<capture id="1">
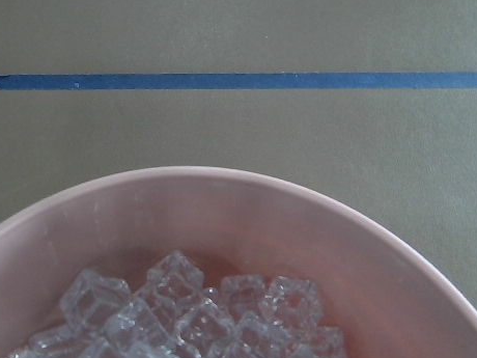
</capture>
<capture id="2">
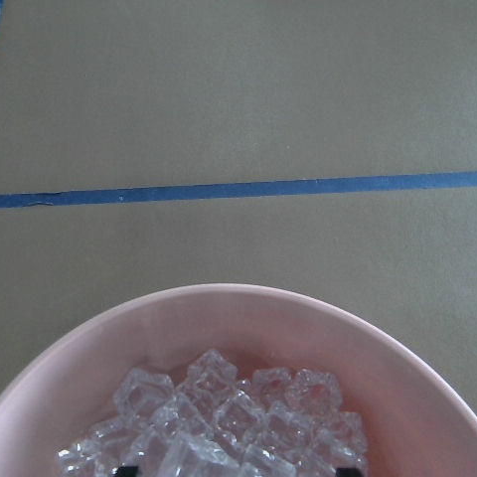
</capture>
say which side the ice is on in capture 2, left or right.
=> right
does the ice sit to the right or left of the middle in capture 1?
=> left
